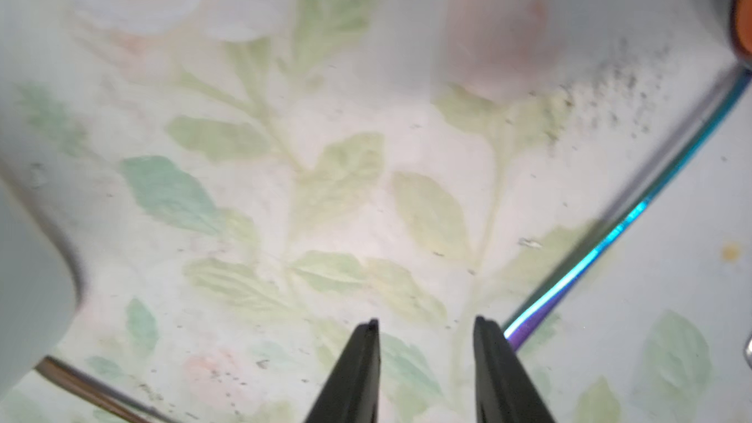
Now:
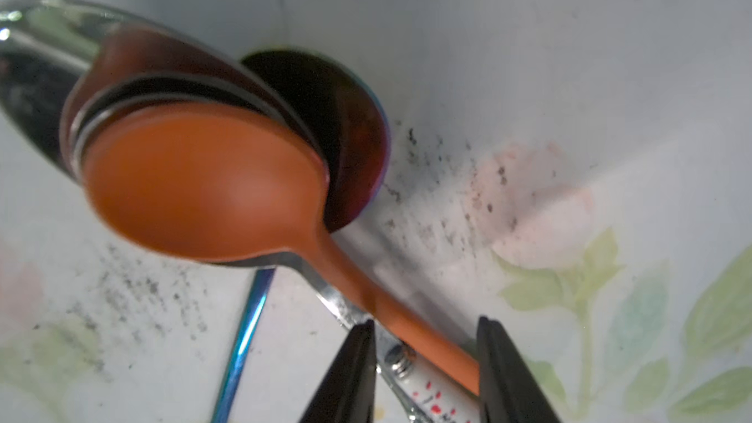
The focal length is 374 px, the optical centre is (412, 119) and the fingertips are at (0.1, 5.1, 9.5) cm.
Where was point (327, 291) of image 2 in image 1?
out of view
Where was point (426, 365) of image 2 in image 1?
out of view
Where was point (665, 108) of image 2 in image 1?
out of view
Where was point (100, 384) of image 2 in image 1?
[543, 157]
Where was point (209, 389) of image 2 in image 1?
[615, 188]
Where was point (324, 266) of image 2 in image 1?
out of view
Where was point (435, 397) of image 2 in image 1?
out of view
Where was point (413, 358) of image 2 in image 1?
out of view
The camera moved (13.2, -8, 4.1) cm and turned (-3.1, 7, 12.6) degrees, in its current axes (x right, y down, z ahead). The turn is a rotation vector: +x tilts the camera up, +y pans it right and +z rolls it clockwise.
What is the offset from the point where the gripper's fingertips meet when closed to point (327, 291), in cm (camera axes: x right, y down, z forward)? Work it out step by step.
Same point in image 1: out of view, so can't triangulate
Depth ≈ 10.0 cm
Right of the camera ≈ -2.3 cm
Down from the camera ≈ 4.3 cm
From the fingertips = (right, down, depth) − fingertips = (-2.3, 4.3, 10.0) − (0.1, 5.1, 9.5) = (-2.4, -0.8, 0.5) cm
Would closing now pinch that exact spot? maybe
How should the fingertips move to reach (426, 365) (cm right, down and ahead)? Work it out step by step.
Same point in image 1: out of view, so can't triangulate
Depth ≈ 11.0 cm
Right of the camera ≈ 0.4 cm
Down from the camera ≈ 6.7 cm
From the fingertips = (right, down, depth) − fingertips = (0.4, 6.7, 11.0) − (0.1, 5.1, 9.5) = (0.3, 1.6, 1.5) cm
Would closing now pinch that exact spot? no
